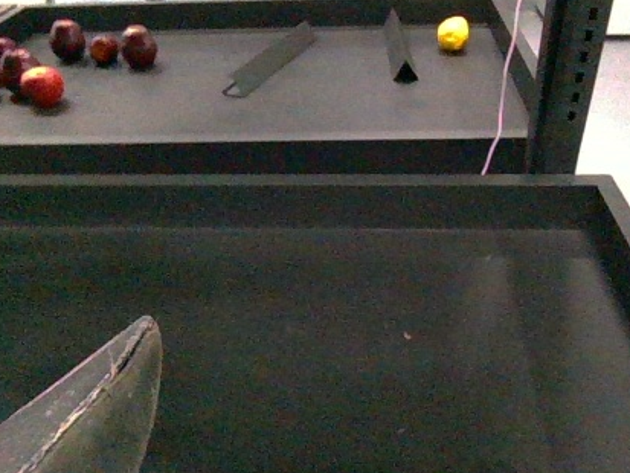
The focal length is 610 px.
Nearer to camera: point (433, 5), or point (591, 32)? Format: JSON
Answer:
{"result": "point (591, 32)"}
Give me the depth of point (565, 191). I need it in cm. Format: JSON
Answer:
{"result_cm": 75.5}
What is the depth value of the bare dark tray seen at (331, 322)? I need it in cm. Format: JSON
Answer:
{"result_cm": 67.8}
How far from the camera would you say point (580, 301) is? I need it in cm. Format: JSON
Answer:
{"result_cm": 67.7}
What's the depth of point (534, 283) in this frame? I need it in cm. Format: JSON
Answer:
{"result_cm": 70.8}
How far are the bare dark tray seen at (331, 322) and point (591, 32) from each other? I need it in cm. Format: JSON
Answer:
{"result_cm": 44.0}
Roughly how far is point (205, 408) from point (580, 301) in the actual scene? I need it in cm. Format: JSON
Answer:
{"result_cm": 42.5}
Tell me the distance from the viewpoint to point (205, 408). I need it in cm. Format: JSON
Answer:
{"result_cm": 59.7}
